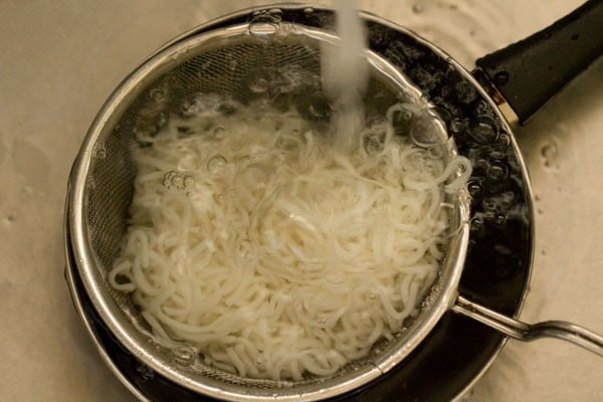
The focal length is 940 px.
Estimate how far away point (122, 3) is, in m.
0.524
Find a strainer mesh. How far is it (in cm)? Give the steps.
Pixel: (168, 102)
Edges: (150, 349), (243, 35)
Size in pixels = √((243 - 150)² + (349 - 35)²) = 327 px
Physical size ≈ 15.5 cm
Depth = focal length × physical size / size in pixels = 940 × 15.5 / 327 = 44.6 cm
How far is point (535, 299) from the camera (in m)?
0.470
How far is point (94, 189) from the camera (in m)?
0.422
